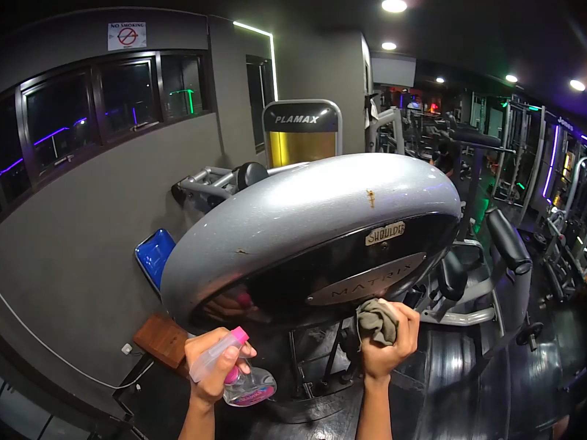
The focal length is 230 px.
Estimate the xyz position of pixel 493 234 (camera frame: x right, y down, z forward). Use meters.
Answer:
(1.426, 0.093, 1.123)

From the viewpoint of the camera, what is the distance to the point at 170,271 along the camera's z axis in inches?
9.98

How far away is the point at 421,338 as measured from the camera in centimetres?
134.2

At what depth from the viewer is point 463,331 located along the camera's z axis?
129.0 cm

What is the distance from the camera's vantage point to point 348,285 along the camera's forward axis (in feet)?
0.801

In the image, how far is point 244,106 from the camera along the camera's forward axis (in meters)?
1.985

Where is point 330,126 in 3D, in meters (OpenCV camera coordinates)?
(0.266, -0.675, 1.517)

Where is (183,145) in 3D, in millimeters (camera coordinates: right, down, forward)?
(-807, -556, 1464)

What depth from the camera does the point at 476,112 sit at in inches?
173.44

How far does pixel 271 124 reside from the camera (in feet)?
5.457

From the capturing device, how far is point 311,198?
0.645 feet

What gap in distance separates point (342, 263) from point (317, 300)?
0.171 metres

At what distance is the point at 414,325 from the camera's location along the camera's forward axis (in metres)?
0.259
